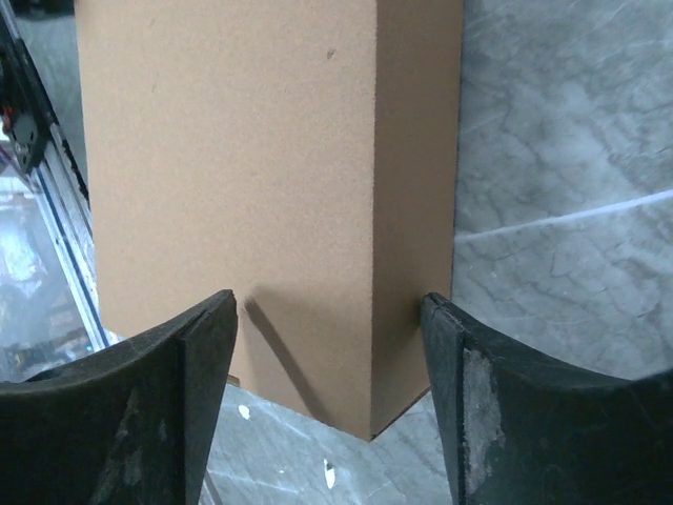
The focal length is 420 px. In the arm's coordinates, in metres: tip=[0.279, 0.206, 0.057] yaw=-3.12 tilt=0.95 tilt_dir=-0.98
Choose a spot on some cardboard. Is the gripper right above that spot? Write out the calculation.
Cardboard: pixel (271, 139)
Spot straight below the gripper: (335, 296)
Gap right in the image: about -0.014 m
Gap up in the image: about 0.054 m
Image right, in the arm's axes = (cos(yaw), sin(yaw)) = (cos(-3.12), sin(-3.12)) = (-1.000, -0.022)
Image up, in the arm's axes = (-sin(yaw), cos(yaw)) = (0.022, -1.000)
Move = gap right * image right + gap up * image up = -0.014 * (-1.000, -0.022) + 0.054 * (0.022, -1.000) = (0.015, -0.054) m
Target = tip + move = (0.279, 0.206) + (0.015, -0.054) = (0.294, 0.152) m
Distance to move = sqrt(0.015^2 + (-0.054)^2) = 0.056 m
Lined up (within 0.02 m)? 0.056 >= 0.02, so no
